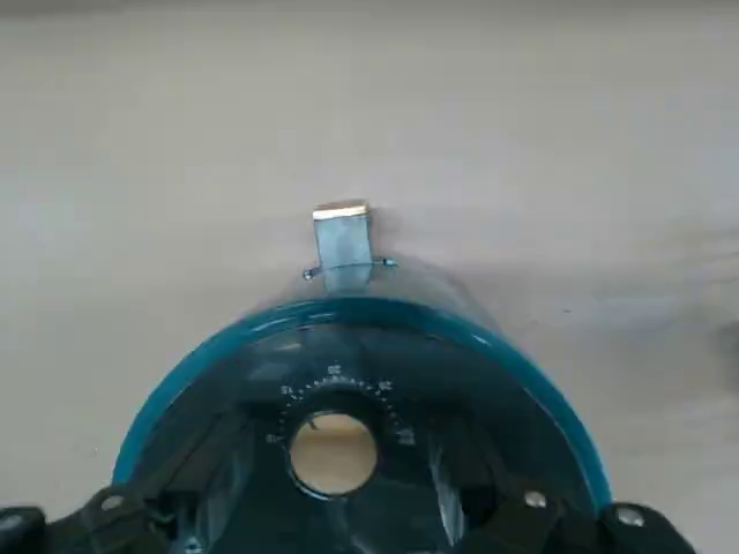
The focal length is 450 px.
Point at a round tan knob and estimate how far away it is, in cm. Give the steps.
Position in the image: (331, 453)
Endpoints: (290, 453), (377, 453)
Apparent size = 377 - 290 = 87 px
Actual size ≈ 3.0 cm
Distance from the camera = focal length * actual size / apparent size = 450 * 3.0 / 87 = 15.5 cm
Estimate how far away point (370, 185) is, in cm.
42.2
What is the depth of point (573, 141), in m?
0.409
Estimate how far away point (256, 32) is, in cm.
41.4
